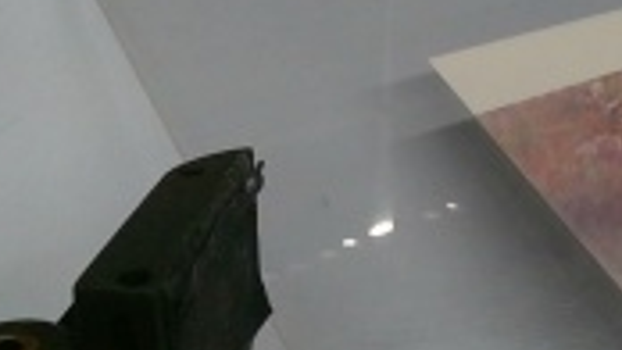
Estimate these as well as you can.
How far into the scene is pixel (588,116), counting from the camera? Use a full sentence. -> From the lens, pixel (588,116) is about 18.7cm away.
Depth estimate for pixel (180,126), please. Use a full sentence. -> Looking through the camera, pixel (180,126) is about 20.2cm away.
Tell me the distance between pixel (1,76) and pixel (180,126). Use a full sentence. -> The distance of pixel (1,76) from pixel (180,126) is about 4.4cm.
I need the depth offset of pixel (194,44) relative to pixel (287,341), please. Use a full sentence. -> The additional distance from the camera to pixel (194,44), beyond pixel (287,341), is 4.1cm.
